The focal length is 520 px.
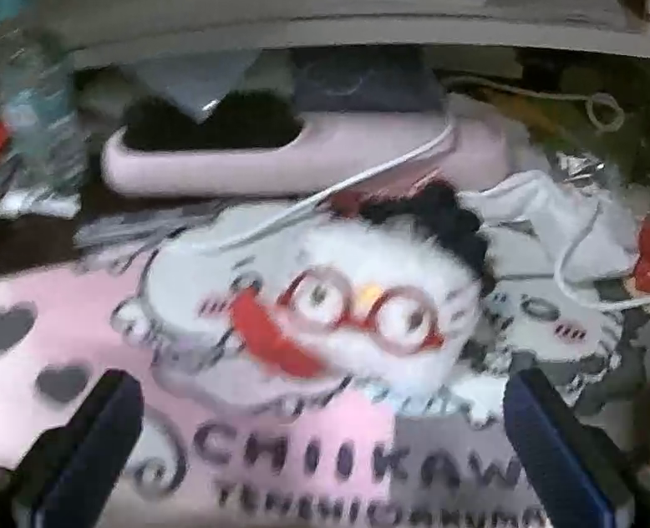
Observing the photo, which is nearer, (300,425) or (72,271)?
(300,425)

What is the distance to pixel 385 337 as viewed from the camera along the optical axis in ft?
0.498

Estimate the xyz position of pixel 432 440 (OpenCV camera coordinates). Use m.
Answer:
(0.035, 0.059, 0.159)

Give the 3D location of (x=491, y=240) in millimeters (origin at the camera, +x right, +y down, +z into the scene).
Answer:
(75, -10, 222)

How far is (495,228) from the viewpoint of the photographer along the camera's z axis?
0.225 m

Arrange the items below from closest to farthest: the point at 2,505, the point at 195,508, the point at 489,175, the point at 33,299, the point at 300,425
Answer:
the point at 2,505
the point at 195,508
the point at 300,425
the point at 33,299
the point at 489,175

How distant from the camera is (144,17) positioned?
22.8 cm

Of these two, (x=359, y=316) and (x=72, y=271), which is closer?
(x=359, y=316)

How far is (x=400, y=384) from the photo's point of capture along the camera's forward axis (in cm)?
15.4

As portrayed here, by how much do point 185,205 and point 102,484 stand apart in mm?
160

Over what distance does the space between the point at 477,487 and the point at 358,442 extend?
4.2cm

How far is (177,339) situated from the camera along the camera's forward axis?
0.184m

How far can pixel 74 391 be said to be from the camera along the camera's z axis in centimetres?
16.6

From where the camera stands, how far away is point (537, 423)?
9.7 cm

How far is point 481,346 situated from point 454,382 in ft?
0.064

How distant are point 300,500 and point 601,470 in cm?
9.7

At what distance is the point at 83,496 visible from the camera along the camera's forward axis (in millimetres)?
80

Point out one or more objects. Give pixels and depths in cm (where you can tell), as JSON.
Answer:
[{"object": "pink tray-like holder", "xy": [293, 161], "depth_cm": 22.1}, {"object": "water bottle", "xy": [30, 86]}]
